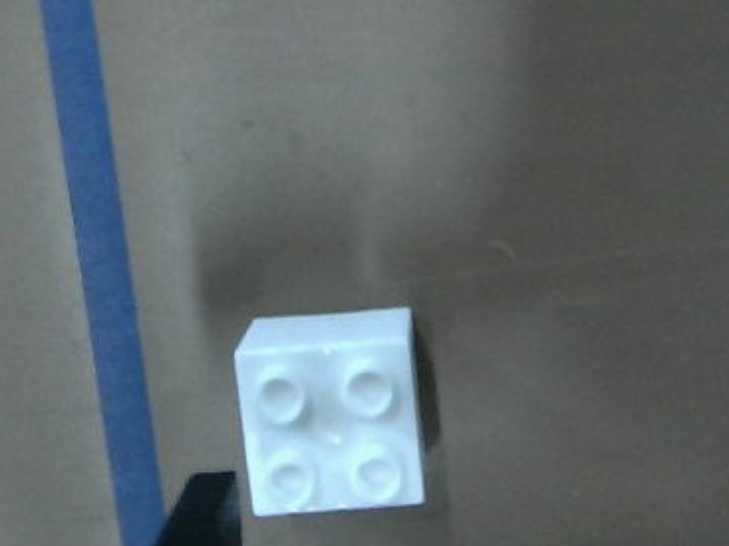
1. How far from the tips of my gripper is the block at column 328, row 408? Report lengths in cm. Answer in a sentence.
The distance from the fingertips to the block at column 328, row 408 is 3.5cm.
